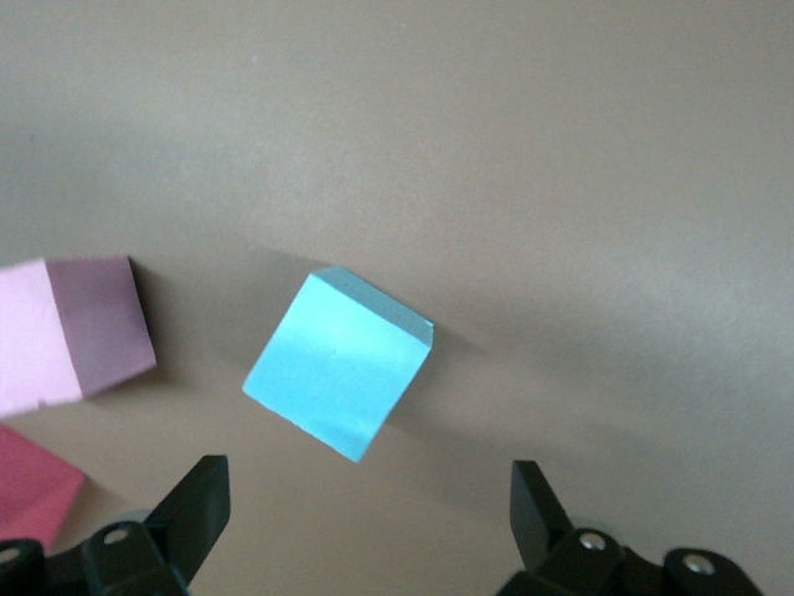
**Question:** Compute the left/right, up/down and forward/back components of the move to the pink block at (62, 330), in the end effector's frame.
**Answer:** 139 mm to the left, then 46 mm up, then 50 mm forward

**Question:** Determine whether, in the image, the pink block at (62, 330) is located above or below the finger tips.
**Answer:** above

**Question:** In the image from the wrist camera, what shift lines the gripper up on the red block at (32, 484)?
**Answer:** 189 mm to the left, then 44 mm down

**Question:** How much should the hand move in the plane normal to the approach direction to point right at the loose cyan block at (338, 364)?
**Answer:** 16 mm to the left, then 33 mm up

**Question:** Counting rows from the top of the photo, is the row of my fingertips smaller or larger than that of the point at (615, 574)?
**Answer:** smaller

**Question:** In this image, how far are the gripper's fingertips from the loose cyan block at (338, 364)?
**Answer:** 55 mm

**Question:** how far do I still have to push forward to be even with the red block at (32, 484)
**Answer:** 90 mm

